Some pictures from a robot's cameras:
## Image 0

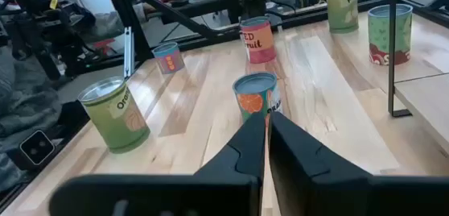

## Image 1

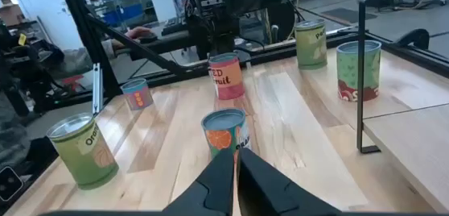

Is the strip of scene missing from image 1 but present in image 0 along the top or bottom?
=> Bottom.
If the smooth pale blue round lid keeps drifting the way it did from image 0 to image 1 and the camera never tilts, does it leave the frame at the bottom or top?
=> Bottom.
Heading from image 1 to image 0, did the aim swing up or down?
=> Down.
